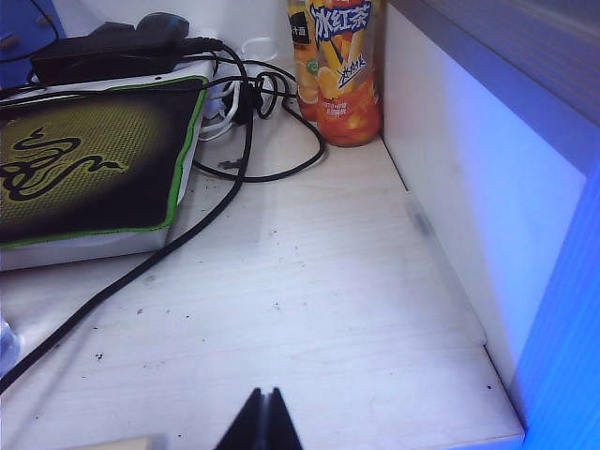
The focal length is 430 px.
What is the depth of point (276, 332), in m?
0.27
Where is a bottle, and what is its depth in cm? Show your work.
Pixel: (349, 112)
Opposite edges: (318, 73), (373, 72)
Span in the image = √((373 − 318)² + (73 − 72)²) = 55 px
Physical span ≈ 5.2 cm
Distance from the camera = focal length × physical span / span in the image = 430 × 5.2 / 55 = 40.7 cm
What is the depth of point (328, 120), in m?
0.43
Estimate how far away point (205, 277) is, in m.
0.31
